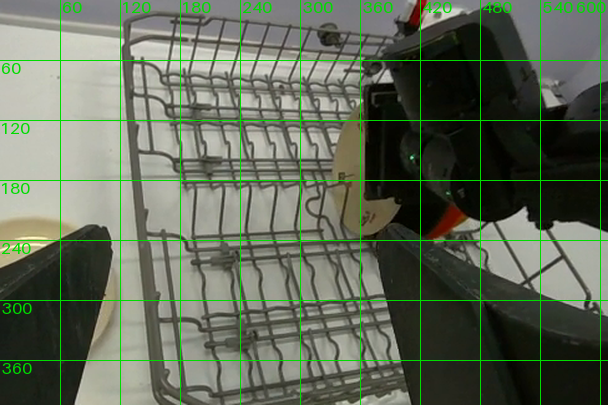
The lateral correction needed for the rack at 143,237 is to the left.
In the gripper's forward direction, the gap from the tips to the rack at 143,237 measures 14 cm.
